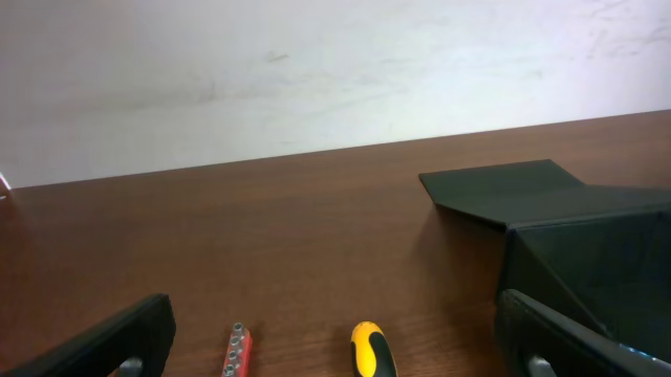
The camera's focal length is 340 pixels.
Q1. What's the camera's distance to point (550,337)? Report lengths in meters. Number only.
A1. 0.072

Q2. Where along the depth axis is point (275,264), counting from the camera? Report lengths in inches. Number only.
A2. 14.8

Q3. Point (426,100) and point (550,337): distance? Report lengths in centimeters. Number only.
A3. 58.6

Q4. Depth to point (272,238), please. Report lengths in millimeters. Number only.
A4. 419

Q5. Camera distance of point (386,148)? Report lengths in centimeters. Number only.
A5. 63.0

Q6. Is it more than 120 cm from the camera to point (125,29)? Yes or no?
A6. no

